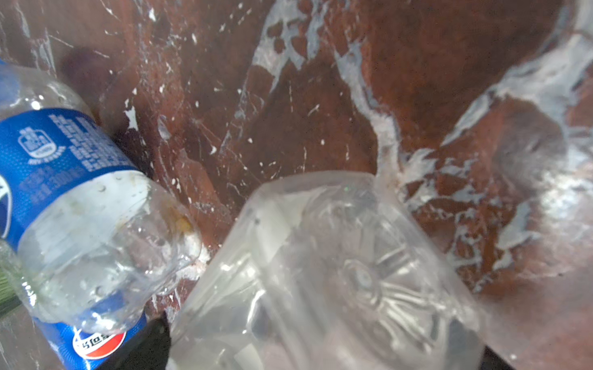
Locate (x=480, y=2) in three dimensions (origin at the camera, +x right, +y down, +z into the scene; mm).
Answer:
(51, -48, 74)

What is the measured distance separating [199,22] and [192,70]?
19 millimetres

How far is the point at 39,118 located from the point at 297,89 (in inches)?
4.41

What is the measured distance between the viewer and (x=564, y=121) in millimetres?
74

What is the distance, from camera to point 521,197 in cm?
8.5

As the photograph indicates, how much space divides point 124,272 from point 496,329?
14.2 centimetres

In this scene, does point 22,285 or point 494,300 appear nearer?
point 494,300

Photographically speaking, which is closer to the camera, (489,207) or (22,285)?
(489,207)

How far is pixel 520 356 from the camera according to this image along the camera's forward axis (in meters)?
0.100

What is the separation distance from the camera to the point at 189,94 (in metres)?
0.126

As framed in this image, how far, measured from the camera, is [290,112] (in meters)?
0.108

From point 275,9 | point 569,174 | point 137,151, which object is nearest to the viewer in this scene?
point 569,174

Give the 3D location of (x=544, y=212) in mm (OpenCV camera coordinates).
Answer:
(76, 8, 83)

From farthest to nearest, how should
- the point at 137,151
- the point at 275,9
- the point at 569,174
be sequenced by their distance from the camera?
the point at 137,151 > the point at 275,9 > the point at 569,174

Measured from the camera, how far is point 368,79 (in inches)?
3.63

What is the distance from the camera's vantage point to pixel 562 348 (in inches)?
3.68

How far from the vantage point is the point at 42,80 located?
0.435ft

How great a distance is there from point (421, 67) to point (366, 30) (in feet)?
0.069

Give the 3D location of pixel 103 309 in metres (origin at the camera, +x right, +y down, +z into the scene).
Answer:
(-0.076, 0.046, 0.111)

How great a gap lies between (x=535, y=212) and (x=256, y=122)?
0.335ft

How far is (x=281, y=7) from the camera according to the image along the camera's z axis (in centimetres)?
9.7

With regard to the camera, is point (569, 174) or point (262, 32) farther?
point (262, 32)

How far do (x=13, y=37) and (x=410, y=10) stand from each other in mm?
230
